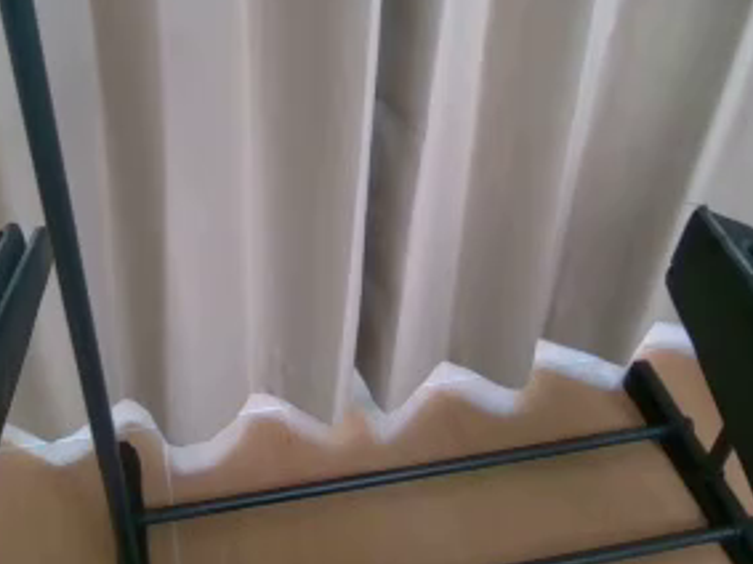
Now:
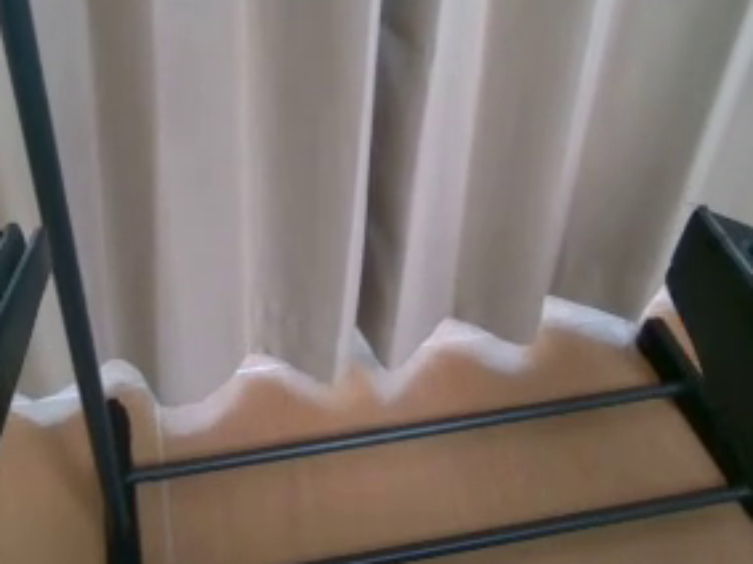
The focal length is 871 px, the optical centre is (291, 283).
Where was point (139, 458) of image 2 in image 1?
[150, 500]
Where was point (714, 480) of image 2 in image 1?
[697, 521]
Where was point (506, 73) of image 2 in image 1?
[498, 140]
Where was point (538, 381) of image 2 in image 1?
[531, 425]
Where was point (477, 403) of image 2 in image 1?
[472, 444]
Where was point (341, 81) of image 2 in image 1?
[342, 155]
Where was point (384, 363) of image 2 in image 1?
[382, 406]
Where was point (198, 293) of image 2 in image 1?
[206, 346]
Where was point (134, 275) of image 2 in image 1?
[146, 330]
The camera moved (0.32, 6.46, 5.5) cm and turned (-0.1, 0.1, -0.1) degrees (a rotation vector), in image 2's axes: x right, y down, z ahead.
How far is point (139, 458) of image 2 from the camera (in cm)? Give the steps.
Match in image 1: (150, 500)
Lens distortion: small
Without the rotation = (150, 500) rotated by (0.1, -0.1, 0.1) degrees = (148, 498)
Shift in y = 498 - 458 = 40 px
Pixels from centre = 498 - 283 = 215 px
Depth = (focal length * move down - pixels from centre * move ahead) / shift = (871 * 6.46 - 215 * 5.5) / 40 = (5626.66 - 1182.5) / 40 = 4444.16 / 40 = 111.1 cm
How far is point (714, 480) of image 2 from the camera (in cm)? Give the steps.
Match in image 1: (697, 521)
Lens distortion: small
Without the rotation = (697, 521) rotated by (0.1, -0.1, 0.1) degrees = (695, 520)
Shift in y = 520 - 480 = 40 px
Pixels from centre = 520 - 283 = 237 px
Depth = (focal length * move down - pixels from centre * move ahead) / shift = (871 * 6.46 - 237 * 5.5) / 40 = (5626.66 - 1303.5) / 40 = 4323.16 / 40 = 108.1 cm
